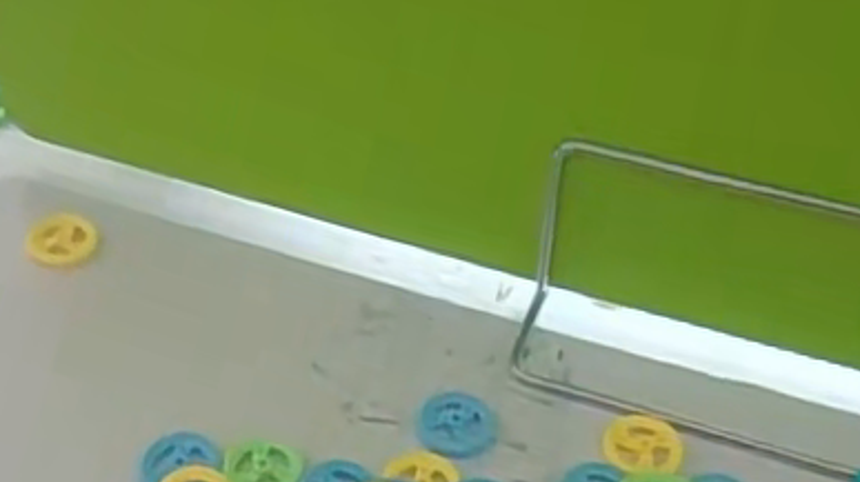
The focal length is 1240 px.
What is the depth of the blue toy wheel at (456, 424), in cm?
47.8
